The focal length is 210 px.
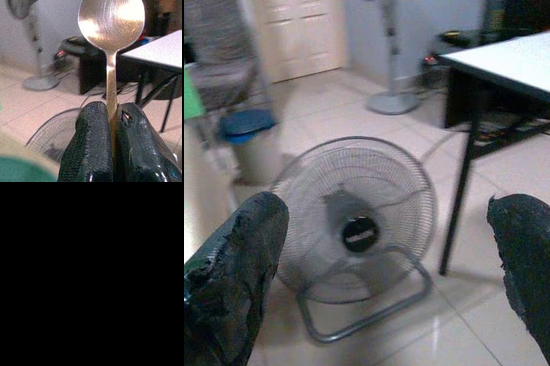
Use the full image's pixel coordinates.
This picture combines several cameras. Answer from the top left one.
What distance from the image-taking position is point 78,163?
0.060 m

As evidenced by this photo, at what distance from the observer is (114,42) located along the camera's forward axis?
0.125 metres

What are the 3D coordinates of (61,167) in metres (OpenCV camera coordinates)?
(-0.009, 0.024, 0.065)

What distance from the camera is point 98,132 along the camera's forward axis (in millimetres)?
69

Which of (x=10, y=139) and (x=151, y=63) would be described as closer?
(x=10, y=139)

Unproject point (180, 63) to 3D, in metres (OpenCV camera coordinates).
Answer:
(0.274, -0.084, 0.628)

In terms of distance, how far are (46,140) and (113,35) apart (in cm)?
61.6

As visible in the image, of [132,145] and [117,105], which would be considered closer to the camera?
[132,145]

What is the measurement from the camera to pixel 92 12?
0.127m

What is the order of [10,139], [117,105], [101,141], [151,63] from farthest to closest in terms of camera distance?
[151,63] > [10,139] > [117,105] > [101,141]

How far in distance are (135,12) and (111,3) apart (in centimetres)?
1.5

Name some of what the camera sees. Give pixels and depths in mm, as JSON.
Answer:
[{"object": "metal spoon", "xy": [111, 15], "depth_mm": 125}]

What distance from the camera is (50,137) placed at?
69.5cm

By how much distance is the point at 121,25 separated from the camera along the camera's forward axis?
12.5 centimetres

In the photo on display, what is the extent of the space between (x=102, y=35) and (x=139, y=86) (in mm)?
650

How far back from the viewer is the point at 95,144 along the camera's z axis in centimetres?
6.4

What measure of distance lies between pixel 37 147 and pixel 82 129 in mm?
628

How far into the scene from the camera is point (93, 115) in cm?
7.8
